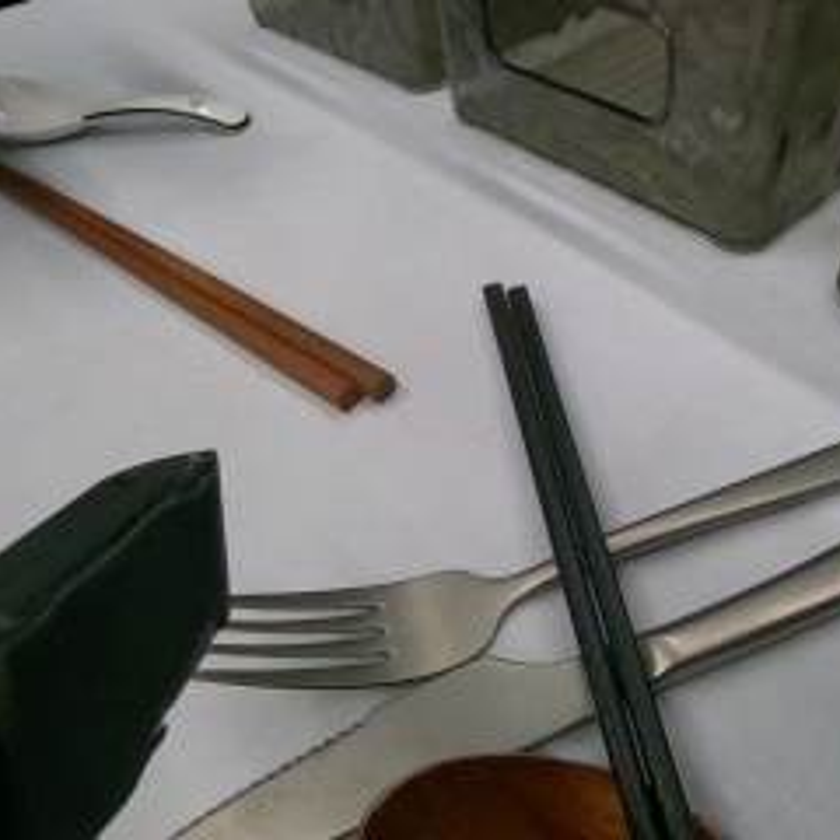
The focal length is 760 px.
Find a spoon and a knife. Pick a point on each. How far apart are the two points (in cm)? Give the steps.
Spoon: at (509, 796), depth ≈ 12.8 cm
Knife: at (498, 705), depth ≈ 14.7 cm
Offset across the image ≈ 0.9 cm
Depth offset = 14.7 - 12.8 = 1.9 cm
Straight-line distance = sqrt(offset across the image^2 + depth offset^2) = sqrt(0.9^2 + 1.9^2) = 2.1 cm
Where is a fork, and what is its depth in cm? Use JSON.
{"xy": [404, 628], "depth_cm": 16.0}
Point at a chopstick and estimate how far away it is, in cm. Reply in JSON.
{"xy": [306, 358], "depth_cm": 21.7}
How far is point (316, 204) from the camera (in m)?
0.280
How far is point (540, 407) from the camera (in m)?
0.193
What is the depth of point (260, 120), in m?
0.332
